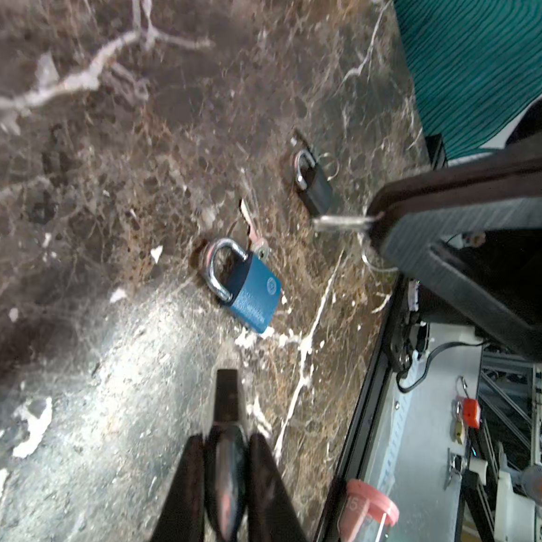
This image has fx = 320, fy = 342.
Taking x as the pixel column, increasing rightward, which object would argmax over x return: the dark padlock at <315, 190> or the silver shackle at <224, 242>? the dark padlock
If the box drawn around the dark padlock at <315, 190> is expanded until it covers the silver shackle too, which vertical edge of the box stays where it was, the right or left one? right
